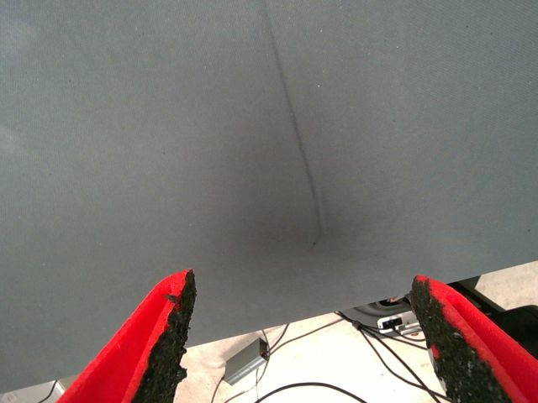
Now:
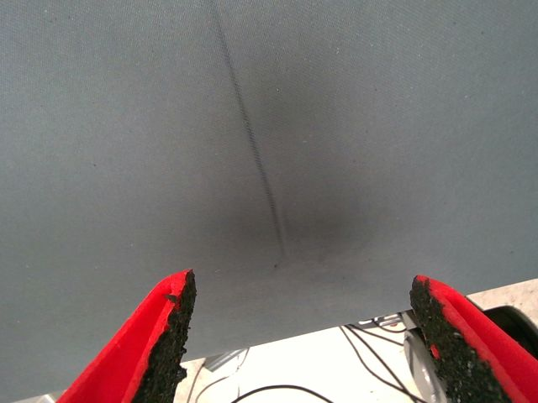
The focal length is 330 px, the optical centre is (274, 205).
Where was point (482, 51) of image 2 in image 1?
[492, 49]
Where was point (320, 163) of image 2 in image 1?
[354, 149]
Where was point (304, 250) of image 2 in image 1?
[340, 228]
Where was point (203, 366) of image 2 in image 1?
[223, 379]
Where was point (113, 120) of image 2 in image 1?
[181, 114]
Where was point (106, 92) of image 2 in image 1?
[178, 91]
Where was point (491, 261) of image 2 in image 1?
[510, 239]
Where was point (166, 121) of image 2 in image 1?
[226, 114]
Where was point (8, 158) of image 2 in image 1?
[95, 148]
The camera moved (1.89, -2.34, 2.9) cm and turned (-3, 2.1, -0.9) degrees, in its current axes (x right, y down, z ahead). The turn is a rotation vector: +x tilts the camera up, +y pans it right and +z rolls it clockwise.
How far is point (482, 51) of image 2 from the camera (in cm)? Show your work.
In image 1: (492, 49)
Lens distortion: small
Without the rotation = (492, 49) rotated by (3, -2.1, 0.9) degrees = (483, 35)
Shift in y = 35 - 51 = -16 px
Pixels from centre = 35 - 205 = -170 px
Depth = (focal length * move down - pixels from centre * move ahead) / shift = (330 * (-2.34) - (-170) * 2.9) / (-16) = (-772.2 - (-493)) / (-16) = -279.2 / (-16) = 17.4 cm
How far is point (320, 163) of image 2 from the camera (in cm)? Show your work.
In image 1: (354, 149)
Lens distortion: small
Without the rotation = (354, 149) rotated by (3, -2.1, 0.9) degrees = (343, 133)
Shift in y = 133 - 163 = -30 px
Pixels from centre = 133 - 205 = -72 px
Depth = (focal length * move down - pixels from centre * move ahead) / shift = (330 * (-2.34) - (-72) * 2.9) / (-30) = (-772.2 - (-208.8)) / (-30) = -563.4 / (-30) = 18.8 cm
